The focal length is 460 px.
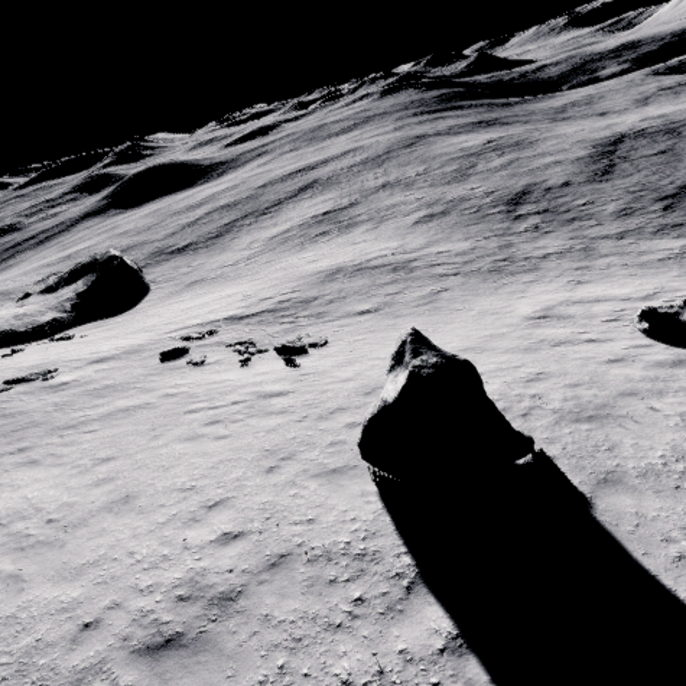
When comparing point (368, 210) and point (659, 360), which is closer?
point (659, 360)

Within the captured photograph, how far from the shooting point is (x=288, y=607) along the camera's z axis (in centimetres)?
642

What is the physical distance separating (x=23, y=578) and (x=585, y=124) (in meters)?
77.5

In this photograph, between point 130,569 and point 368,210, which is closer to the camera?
point 130,569

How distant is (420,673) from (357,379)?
9.29 meters

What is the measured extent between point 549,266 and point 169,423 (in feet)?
72.8

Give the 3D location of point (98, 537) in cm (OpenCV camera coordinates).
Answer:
(-453, 360, 829)

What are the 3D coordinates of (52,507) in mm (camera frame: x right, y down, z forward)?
(-6098, 3450, 9381)

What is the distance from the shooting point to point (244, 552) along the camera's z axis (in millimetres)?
7454

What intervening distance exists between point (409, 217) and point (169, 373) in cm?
3271

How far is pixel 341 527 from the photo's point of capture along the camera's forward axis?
25.3ft

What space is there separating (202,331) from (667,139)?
4782 cm

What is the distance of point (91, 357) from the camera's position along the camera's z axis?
22.1 meters

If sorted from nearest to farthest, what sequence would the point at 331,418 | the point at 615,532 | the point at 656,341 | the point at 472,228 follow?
the point at 615,532 < the point at 331,418 < the point at 656,341 < the point at 472,228

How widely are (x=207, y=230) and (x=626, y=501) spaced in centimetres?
7188

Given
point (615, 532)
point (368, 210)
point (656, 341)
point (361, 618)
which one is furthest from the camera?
point (368, 210)

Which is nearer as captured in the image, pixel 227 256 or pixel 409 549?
pixel 409 549

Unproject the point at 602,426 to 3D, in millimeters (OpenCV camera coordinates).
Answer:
(5506, 1790, 9991)

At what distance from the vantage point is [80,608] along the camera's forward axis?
680 cm

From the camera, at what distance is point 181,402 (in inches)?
556

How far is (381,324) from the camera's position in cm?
2088

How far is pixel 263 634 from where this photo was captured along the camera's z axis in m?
6.07

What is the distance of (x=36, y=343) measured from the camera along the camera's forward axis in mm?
33360
